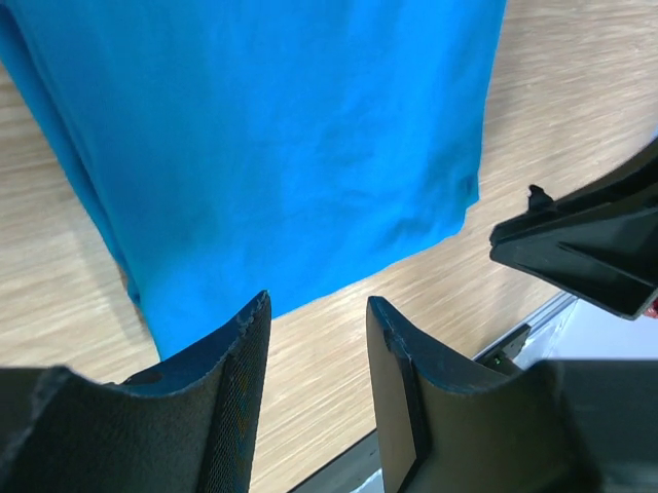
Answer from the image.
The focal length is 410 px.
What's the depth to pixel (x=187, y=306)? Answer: about 17.9 cm
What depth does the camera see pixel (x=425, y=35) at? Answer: about 18.8 cm
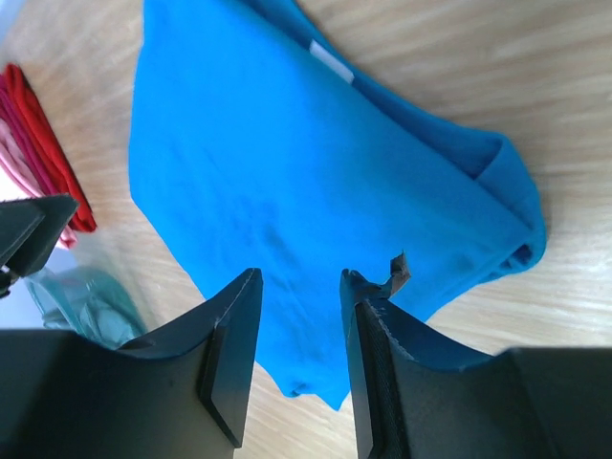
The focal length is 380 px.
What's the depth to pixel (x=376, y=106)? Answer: about 15.6 cm
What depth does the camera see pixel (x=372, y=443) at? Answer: about 7.9 cm
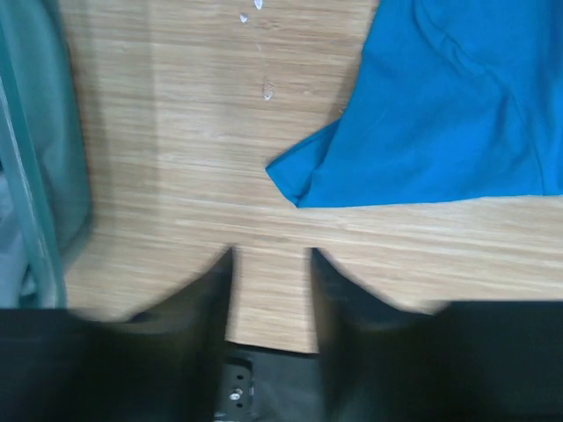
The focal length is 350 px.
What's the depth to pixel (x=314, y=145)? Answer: about 22.2 cm
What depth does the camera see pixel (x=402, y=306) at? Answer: about 27.4 cm
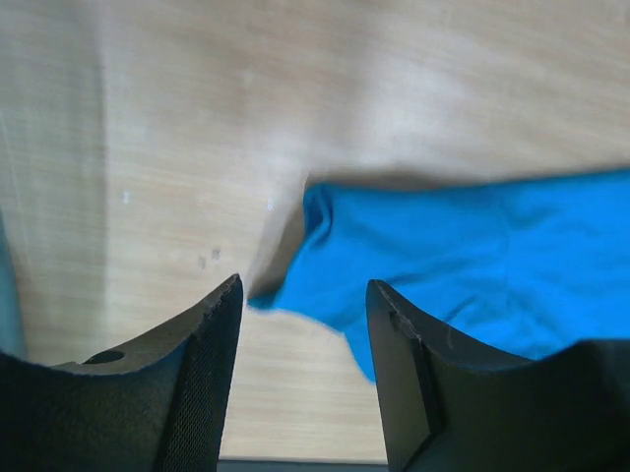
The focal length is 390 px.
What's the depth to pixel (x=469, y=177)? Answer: about 23.0 cm
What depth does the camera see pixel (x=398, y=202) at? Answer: about 22.1 cm
